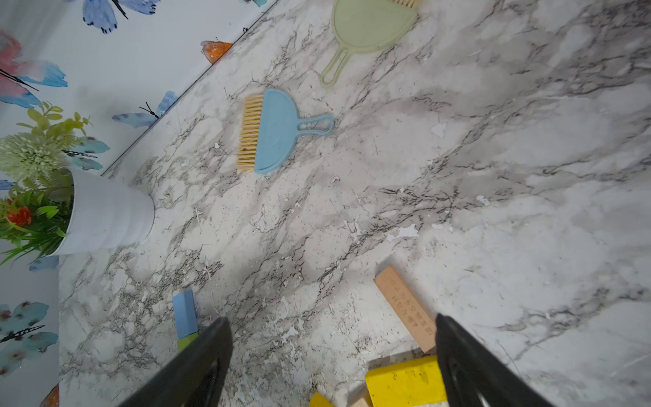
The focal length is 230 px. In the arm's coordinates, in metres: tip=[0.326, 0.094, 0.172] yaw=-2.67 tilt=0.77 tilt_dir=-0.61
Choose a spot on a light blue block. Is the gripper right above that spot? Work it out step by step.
Light blue block: pixel (184, 301)
Spot straight below the gripper: (390, 284)
Offset right in the image ~ -0.310 m
Offset up in the image ~ -0.042 m
Image right, in the arm's axes = (cos(yaw), sin(yaw)) = (cos(-2.67), sin(-2.67)) = (-0.891, -0.454)
Image up, in the arm's axes = (-sin(yaw), cos(yaw)) = (0.454, -0.891)
Move = offset right * image right + offset up * image up = -0.310 * (-0.891, -0.454) + (-0.042) * (0.454, -0.891) = (0.257, 0.178) m
Target = tip + move = (0.326, 0.094) + (0.257, 0.178) = (0.583, 0.272) m
Length of the move = sqrt(0.257**2 + 0.178**2) = 0.313 m
Lined up (within 0.02 m)? 0.313 >= 0.02, so no
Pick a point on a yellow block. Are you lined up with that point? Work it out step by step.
Yellow block: pixel (403, 385)
Spot straight below the gripper: (390, 284)
Offset right in the image ~ 0.008 m
Offset up in the image ~ -0.085 m
Image right, in the arm's axes = (cos(yaw), sin(yaw)) = (cos(-2.67), sin(-2.67)) = (-0.891, -0.454)
Image up, in the arm's axes = (-sin(yaw), cos(yaw)) = (0.454, -0.891)
Move = offset right * image right + offset up * image up = 0.008 * (-0.891, -0.454) + (-0.085) * (0.454, -0.891) = (-0.046, 0.072) m
Target = tip + move = (0.326, 0.094) + (-0.046, 0.072) = (0.280, 0.166) m
Length of the move = sqrt((-0.046)**2 + 0.072**2) = 0.085 m
Lined up (within 0.02 m)? 0.085 >= 0.02, so no
